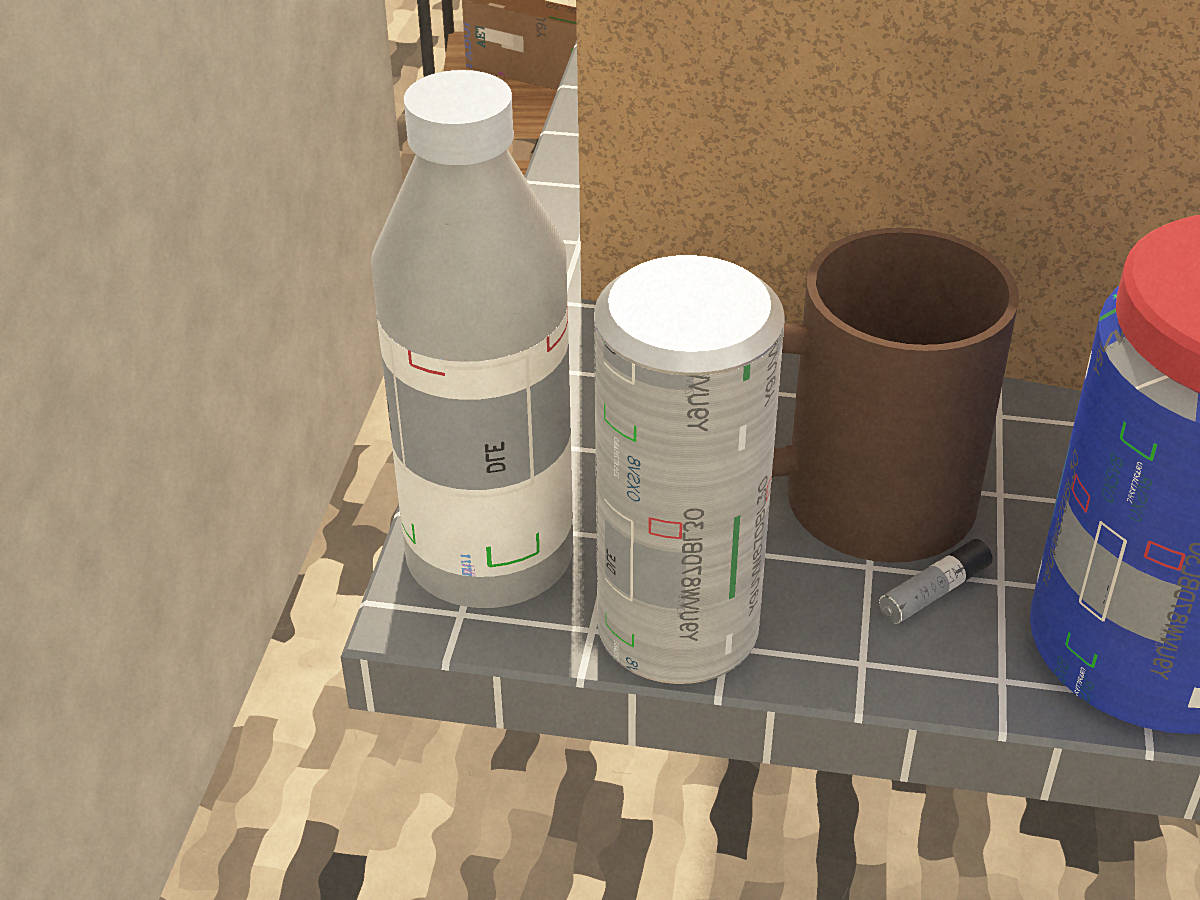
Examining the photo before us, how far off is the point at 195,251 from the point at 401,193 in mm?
813

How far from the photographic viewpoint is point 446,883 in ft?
4.371

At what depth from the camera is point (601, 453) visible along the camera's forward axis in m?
0.487

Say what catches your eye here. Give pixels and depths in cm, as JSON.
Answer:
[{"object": "bottle", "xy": [475, 353], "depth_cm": 48.8}, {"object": "battery", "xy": [935, 581], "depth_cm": 55.3}]

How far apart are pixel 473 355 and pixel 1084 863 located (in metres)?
1.021

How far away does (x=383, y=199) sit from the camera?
174.4cm

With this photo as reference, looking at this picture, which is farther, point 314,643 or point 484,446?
point 314,643

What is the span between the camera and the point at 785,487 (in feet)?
1.978

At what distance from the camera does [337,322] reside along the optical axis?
1.630m

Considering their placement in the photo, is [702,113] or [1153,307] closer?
[1153,307]

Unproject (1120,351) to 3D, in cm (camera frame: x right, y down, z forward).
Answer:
(14.2, -2.7, 45.6)

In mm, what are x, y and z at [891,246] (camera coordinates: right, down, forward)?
(99, -69, 565)

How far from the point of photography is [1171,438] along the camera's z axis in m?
0.445

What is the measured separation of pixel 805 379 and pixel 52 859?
77.5 centimetres

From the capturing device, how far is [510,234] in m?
0.477

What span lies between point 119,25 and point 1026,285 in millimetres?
696

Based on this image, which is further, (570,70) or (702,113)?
(570,70)

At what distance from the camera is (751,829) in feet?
4.493
